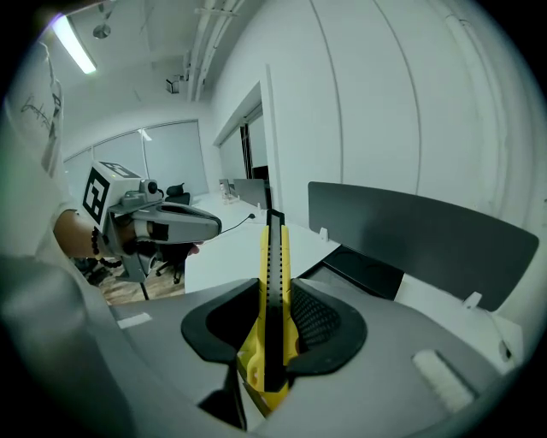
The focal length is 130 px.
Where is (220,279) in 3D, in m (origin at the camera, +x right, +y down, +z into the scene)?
(-0.185, 0.213, 0.395)

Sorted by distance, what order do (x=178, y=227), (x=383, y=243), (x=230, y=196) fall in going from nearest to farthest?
(x=178, y=227)
(x=383, y=243)
(x=230, y=196)

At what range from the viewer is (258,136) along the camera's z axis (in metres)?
1.29

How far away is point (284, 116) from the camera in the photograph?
2.220 ft

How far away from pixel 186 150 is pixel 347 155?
2.98 m

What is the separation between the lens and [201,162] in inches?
96.32

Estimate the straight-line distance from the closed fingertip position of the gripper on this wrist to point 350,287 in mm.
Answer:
261

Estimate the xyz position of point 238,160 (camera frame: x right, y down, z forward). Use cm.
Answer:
(-53.5, -84.2, 181.1)

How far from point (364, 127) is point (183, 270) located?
7.131 feet

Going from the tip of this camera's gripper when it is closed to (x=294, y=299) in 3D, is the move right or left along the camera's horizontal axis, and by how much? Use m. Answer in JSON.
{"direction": "right", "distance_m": 0.024}

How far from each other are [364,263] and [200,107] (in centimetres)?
352.6

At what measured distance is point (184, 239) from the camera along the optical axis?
5.07 inches

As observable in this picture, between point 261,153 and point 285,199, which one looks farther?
point 261,153

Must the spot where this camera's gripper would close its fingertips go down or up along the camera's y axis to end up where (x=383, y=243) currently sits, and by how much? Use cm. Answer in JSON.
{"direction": "down", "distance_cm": 3.2}

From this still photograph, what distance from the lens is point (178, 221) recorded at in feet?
0.40

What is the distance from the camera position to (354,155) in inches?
17.62

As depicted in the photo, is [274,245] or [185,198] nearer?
[274,245]

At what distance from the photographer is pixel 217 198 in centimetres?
186.4

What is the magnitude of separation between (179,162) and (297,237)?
2894mm

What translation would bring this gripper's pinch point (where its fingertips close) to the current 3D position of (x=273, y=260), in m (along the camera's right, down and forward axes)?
(0.006, -0.010, 0.017)

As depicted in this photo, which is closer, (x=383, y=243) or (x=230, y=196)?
(x=383, y=243)

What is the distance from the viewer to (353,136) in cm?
42.2

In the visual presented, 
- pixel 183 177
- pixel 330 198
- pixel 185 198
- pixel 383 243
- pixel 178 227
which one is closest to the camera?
pixel 178 227

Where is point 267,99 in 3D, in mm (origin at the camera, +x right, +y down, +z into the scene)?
(-46, -800, 706)

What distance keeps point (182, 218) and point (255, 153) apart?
4.975 ft

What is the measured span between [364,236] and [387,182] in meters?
0.22

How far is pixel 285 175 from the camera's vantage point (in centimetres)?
84.2
